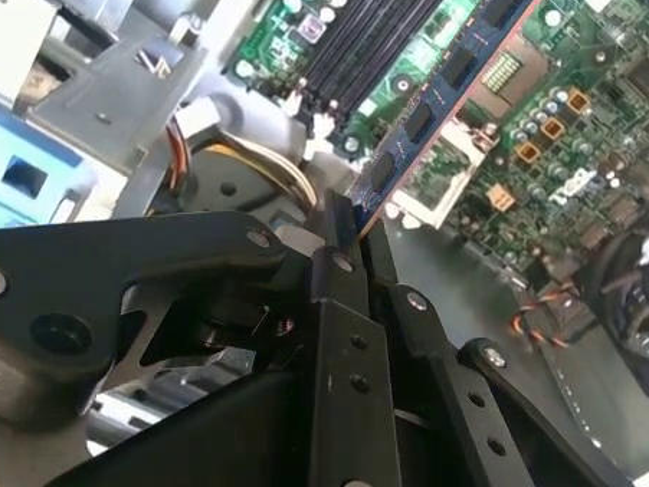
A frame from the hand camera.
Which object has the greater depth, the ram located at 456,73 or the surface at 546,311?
surface at 546,311

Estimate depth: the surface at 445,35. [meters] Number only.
0.295

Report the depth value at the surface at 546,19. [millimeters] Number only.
289

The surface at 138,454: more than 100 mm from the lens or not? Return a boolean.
False

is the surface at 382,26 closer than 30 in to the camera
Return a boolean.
True

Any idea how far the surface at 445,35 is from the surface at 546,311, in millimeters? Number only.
171

